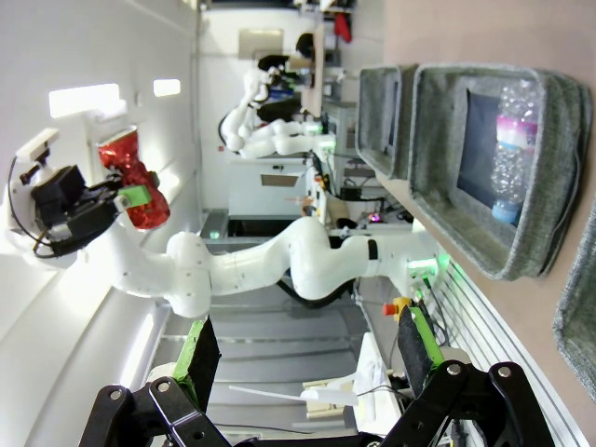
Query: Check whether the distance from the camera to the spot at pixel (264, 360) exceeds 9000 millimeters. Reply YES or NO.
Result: NO.
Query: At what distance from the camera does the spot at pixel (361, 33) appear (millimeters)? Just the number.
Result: 3469
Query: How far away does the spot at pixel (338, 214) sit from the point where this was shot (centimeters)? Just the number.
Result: 260.1
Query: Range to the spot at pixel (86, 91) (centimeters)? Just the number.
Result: 210.7
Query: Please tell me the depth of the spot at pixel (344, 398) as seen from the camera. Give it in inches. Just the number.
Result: 35.8
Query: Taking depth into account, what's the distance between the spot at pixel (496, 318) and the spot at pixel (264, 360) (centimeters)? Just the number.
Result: 320.5
